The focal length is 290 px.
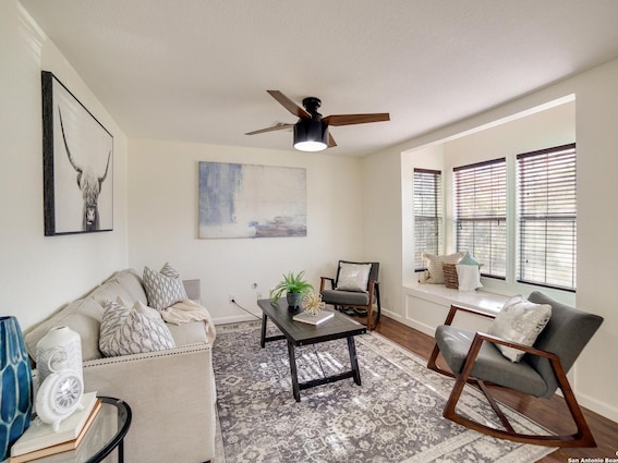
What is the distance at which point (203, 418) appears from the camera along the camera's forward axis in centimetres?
147

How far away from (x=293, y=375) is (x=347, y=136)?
2.65 metres

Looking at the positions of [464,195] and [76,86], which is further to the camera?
[464,195]

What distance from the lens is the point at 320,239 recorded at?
14.7ft

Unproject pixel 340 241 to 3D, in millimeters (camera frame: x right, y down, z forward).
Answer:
(509, 157, 4634)

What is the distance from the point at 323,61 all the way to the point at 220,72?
0.73 m

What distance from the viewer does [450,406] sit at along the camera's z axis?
6.26 ft

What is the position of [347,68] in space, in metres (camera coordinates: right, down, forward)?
(0.26, -1.12, 1.99)

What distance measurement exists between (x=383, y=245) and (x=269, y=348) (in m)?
2.16

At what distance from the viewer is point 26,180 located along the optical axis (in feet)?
4.66

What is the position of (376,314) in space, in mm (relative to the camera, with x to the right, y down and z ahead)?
(954, 1165, 4069)

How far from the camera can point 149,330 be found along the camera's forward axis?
1.54 meters

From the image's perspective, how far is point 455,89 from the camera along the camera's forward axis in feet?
7.54

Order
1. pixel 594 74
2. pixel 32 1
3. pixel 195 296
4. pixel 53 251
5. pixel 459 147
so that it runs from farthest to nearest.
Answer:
pixel 459 147, pixel 195 296, pixel 594 74, pixel 53 251, pixel 32 1

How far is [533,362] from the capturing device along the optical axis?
1.86 m

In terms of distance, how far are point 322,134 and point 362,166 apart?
252 centimetres

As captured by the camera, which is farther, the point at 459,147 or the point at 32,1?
the point at 459,147

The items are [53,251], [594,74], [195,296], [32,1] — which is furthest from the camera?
[195,296]

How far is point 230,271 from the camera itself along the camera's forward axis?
3970 mm

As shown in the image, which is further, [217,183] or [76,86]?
[217,183]

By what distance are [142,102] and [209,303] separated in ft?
8.07

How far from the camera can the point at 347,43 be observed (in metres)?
1.72

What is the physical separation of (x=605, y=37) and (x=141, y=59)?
9.27ft
